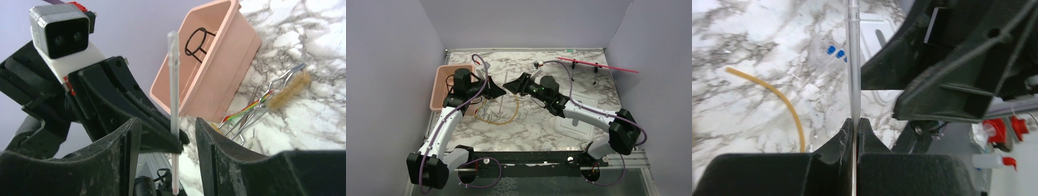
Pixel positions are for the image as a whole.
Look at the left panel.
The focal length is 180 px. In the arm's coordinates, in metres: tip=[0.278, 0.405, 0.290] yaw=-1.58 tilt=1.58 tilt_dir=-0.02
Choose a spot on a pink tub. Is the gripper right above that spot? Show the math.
Pink tub: at (219, 61)
Spot straight below the gripper: (307, 180)
Error right in the picture ≈ -0.027 m
Error up in the picture ≈ 0.239 m
Picture right, in the arm's axes = (cos(yaw), sin(yaw)) = (cos(-1.58), sin(-1.58)) = (-0.009, -1.000)
Picture up, in the arm's axes = (-sin(yaw), cos(yaw)) = (1.000, -0.009)
Move = error right × picture right + error up × picture up = -0.027 × (-0.009, -1.000) + 0.239 × (1.000, -0.009) = (0.239, 0.025) m
Goal = tip + move = (0.278, 0.405) + (0.239, 0.025) = (0.517, 0.430) m
Length of the move = √(0.239² + 0.025²) = 0.240 m
Lined up (within 0.02 m)? 0.240 ≥ 0.02, so no
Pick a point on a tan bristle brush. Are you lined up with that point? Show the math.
Tan bristle brush: at (289, 87)
Spot straight below the gripper: (307, 180)
Error right in the picture ≈ 0.050 m (measured in the arm's xy plane; from this camera angle, the point appears left of the landing spot)
Error up in the picture ≈ 0.144 m
Picture right, in the arm's axes = (cos(yaw), sin(yaw)) = (cos(-1.58), sin(-1.58)) = (-0.009, -1.000)
Picture up, in the arm's axes = (-sin(yaw), cos(yaw)) = (1.000, -0.009)
Move = error right × picture right + error up × picture up = 0.050 × (-0.009, -1.000) + 0.144 × (1.000, -0.009) = (0.144, -0.051) m
Goal = tip + move = (0.278, 0.405) + (0.144, -0.051) = (0.422, 0.354) m
Length of the move = √(0.144² + (-0.051)²) = 0.153 m
Lined up (within 0.02 m)? 0.153 ≥ 0.02, so no
